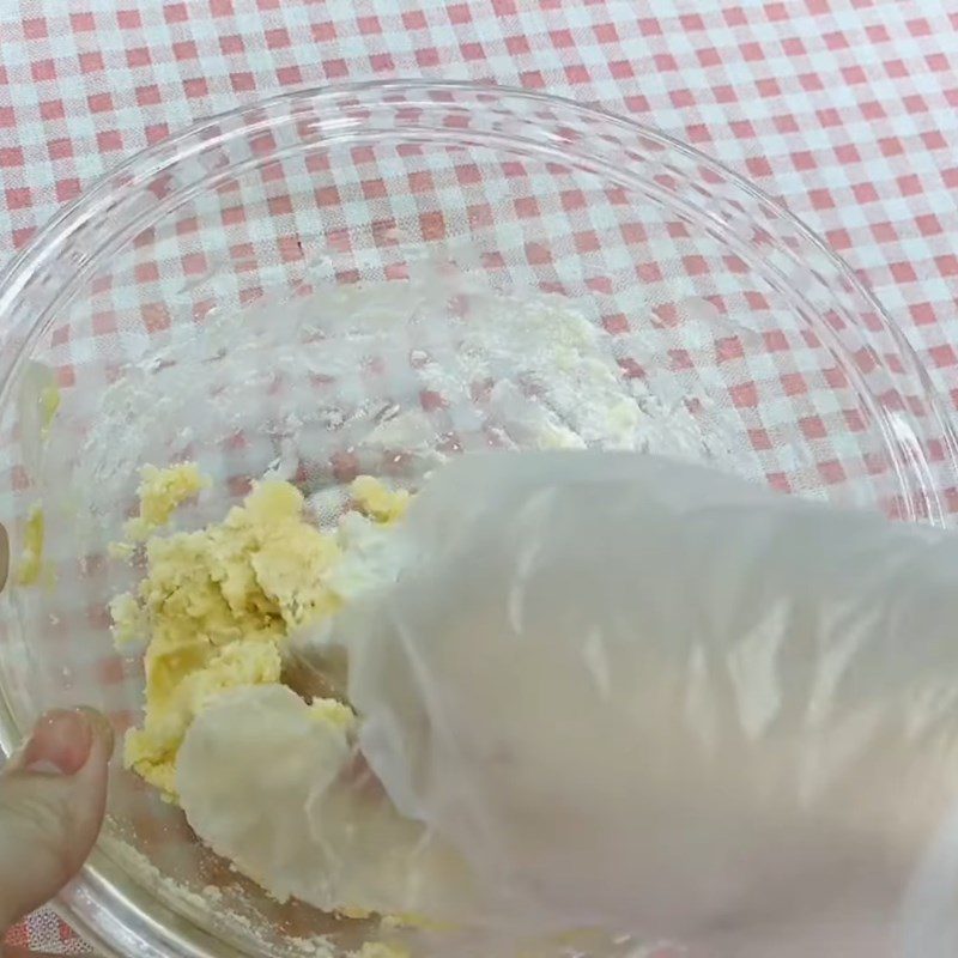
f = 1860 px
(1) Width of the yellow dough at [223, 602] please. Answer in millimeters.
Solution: Looks like 62 millimeters.
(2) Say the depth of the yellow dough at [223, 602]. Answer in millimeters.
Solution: It's roughly 403 millimeters from the lens.
